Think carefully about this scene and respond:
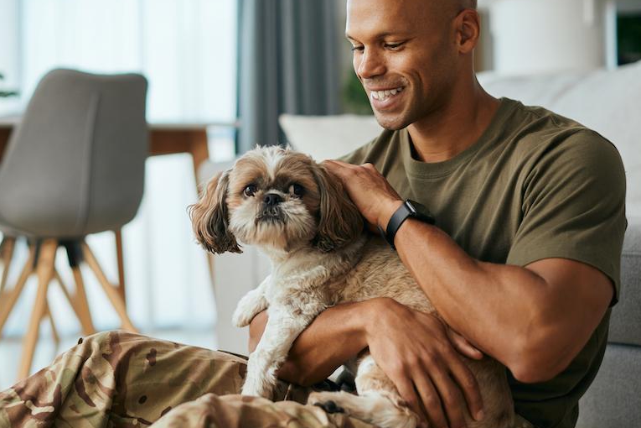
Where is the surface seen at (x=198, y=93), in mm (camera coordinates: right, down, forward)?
(-904, -888, 6335)

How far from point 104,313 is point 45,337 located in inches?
17.7

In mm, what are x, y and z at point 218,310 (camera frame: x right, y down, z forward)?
(-361, 342, 3031)

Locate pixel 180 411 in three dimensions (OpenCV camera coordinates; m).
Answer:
(-0.20, 0.28, 1.20)

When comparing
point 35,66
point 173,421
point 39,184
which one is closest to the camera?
point 173,421

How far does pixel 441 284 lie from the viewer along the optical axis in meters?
1.41

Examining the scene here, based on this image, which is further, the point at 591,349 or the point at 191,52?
the point at 191,52

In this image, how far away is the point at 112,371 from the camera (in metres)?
1.50

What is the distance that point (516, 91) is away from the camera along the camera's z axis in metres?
3.10

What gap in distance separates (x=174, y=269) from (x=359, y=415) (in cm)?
503

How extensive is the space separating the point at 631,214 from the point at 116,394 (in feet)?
5.65

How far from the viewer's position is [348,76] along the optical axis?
22.0ft

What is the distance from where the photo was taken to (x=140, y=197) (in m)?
4.10

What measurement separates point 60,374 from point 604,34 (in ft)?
13.8

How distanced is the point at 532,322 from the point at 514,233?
26cm

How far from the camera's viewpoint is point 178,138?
4626 millimetres

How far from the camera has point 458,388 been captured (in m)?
1.42

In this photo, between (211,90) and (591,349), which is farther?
(211,90)

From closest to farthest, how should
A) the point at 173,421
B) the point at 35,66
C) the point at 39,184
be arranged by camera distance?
1. the point at 173,421
2. the point at 39,184
3. the point at 35,66

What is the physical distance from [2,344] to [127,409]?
4.15 meters

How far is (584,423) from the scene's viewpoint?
235 centimetres

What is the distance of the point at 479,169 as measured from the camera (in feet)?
5.40

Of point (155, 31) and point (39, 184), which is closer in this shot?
point (39, 184)
